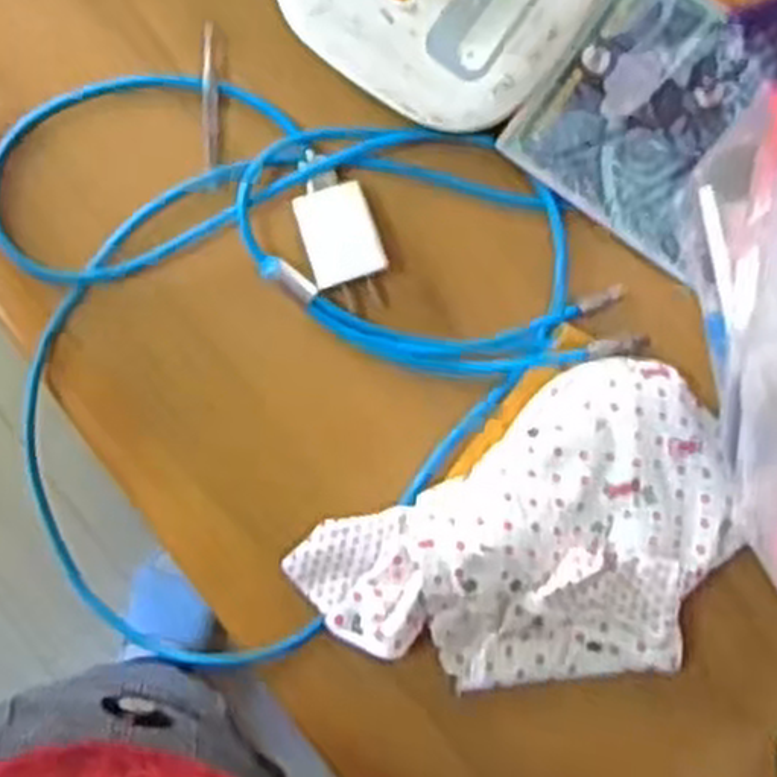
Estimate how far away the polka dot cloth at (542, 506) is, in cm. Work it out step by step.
Edge pixels: (285, 556), (735, 553)
Actual size ≈ 21.8 cm
Size in the image = √((735 - 285)² + (556 - 553)²) = 450 px
Focal length ≈ 1190 px
Depth = focal length × actual size / size in the image = 1190 × 21.8 / 450 = 57.6 cm
